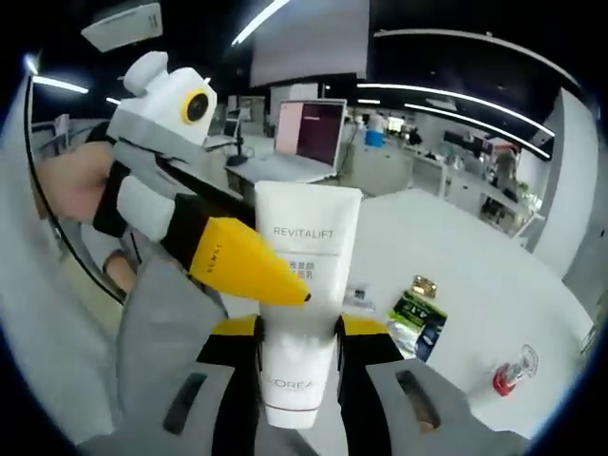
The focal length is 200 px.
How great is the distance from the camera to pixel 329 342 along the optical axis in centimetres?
10.1

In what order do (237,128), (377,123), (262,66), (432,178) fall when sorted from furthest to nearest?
(377,123) → (432,178) → (237,128) → (262,66)

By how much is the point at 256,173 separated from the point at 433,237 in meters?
0.639

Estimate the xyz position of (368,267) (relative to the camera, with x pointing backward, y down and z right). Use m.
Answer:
(-0.452, 0.091, 0.158)

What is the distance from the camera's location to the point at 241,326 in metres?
0.089

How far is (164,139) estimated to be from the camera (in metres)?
0.103

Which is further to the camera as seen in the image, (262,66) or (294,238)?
(262,66)

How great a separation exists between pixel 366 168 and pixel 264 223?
122.30 inches

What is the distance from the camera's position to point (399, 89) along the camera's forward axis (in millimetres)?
3867

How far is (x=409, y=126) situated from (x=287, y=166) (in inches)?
223.24

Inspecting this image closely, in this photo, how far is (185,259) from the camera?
0.079m

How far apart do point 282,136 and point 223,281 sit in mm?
803

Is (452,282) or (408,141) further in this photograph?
(408,141)

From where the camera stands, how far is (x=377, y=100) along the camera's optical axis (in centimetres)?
445.2

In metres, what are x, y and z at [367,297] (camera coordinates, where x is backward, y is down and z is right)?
(-0.370, 0.137, 0.131)

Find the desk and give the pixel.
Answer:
(494, 285)

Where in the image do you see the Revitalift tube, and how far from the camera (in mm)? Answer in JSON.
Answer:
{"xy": [325, 275], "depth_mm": 94}

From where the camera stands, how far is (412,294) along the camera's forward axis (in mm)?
369

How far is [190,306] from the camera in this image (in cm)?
25.2
